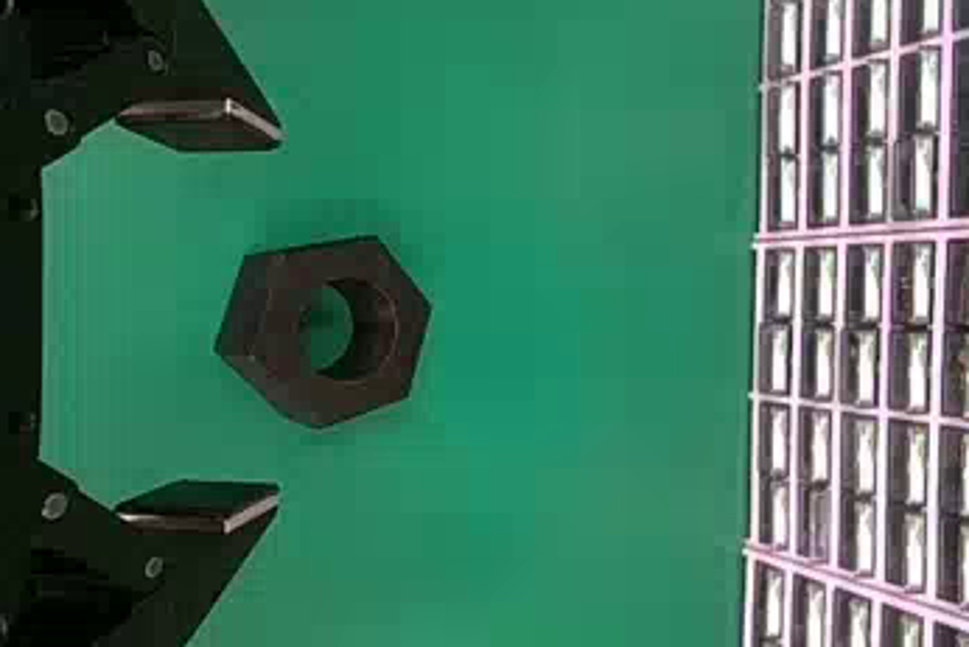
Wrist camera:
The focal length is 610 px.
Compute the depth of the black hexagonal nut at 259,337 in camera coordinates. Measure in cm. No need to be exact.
26 cm
